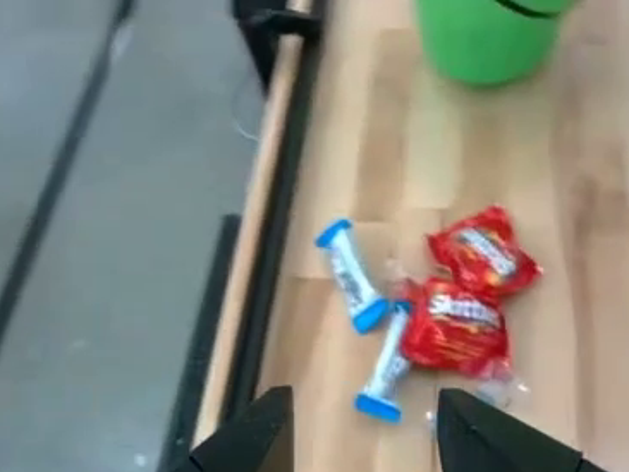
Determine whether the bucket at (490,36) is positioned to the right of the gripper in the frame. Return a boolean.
true
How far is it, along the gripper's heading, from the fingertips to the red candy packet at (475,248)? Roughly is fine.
31 cm ahead.
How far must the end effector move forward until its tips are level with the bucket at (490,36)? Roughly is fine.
37 cm in the pointing direction.
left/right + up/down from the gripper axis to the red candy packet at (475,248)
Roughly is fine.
You'd move 11 cm to the right and 4 cm down.
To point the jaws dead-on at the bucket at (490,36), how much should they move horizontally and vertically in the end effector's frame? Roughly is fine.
To line the gripper up with the bucket at (490,36) in its own frame, it should move 12 cm to the right and 11 cm up.
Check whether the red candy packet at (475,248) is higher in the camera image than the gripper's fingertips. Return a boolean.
True.
